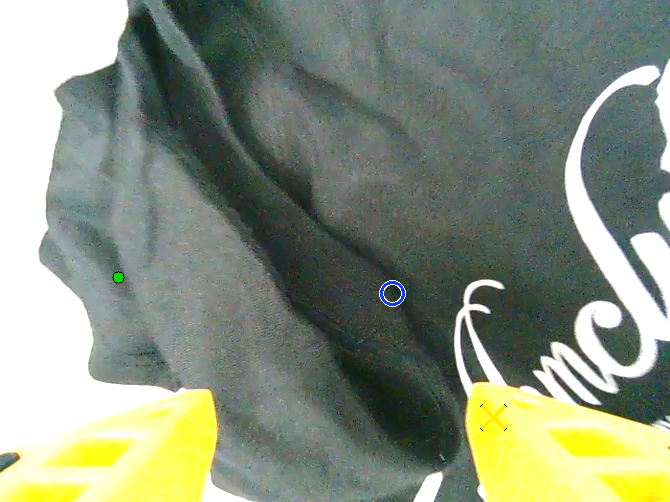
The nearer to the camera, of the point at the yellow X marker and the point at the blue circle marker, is the point at the yellow X marker.
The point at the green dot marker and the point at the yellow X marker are 16.4 cm apart.
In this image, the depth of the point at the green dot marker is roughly 18.0 cm.
